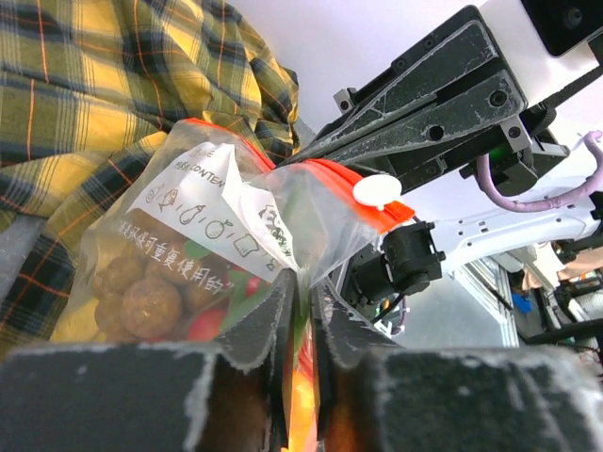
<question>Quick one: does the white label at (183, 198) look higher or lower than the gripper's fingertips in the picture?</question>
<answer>Higher.</answer>
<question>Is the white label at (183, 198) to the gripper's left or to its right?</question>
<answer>Left.</answer>
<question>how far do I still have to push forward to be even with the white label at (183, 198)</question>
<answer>~3.5 cm.</answer>
